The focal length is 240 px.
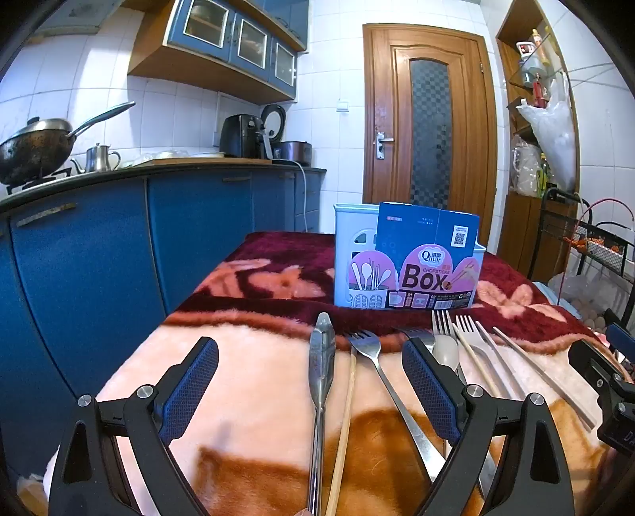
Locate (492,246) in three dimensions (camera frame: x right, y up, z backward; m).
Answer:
(1.146, 0.161, -1.249)

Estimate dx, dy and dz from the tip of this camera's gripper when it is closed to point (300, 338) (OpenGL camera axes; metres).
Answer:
(-0.010, -0.026, -0.085)

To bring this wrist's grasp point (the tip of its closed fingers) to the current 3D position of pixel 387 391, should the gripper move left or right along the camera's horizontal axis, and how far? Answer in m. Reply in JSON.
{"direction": "right", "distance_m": 0.054}

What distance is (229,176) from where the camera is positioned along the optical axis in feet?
2.510

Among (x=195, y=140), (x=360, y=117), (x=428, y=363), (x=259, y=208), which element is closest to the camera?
(x=428, y=363)

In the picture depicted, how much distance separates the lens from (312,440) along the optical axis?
0.394 ft

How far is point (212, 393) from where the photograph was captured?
149mm

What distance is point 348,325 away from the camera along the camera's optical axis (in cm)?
23.4

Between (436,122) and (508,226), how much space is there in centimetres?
74.5

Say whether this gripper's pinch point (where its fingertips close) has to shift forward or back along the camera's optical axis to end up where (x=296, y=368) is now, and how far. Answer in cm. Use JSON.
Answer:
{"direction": "forward", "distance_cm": 4.9}

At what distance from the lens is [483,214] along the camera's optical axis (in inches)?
48.16

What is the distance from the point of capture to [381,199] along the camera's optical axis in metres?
1.444

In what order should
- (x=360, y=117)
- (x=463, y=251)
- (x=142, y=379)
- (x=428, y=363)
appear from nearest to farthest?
1. (x=428, y=363)
2. (x=142, y=379)
3. (x=463, y=251)
4. (x=360, y=117)

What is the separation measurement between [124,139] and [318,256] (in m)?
1.028

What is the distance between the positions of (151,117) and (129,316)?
936 millimetres

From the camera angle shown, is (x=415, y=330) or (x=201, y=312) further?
(x=201, y=312)

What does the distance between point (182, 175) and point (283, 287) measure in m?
0.506

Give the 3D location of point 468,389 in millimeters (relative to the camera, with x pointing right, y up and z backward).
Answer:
(54, -41, -65)

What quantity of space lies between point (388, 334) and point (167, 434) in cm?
20.0

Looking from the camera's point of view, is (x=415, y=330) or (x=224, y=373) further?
(x=415, y=330)

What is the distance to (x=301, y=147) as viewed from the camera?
1331 millimetres

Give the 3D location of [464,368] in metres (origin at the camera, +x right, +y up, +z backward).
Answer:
(0.129, -0.082, -0.166)

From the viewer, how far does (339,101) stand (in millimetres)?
1321

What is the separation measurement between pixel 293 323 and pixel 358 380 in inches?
3.60

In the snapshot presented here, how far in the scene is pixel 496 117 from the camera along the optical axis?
96.0 cm

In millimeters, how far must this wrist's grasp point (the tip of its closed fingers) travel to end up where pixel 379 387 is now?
75

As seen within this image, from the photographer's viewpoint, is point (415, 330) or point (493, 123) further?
point (493, 123)
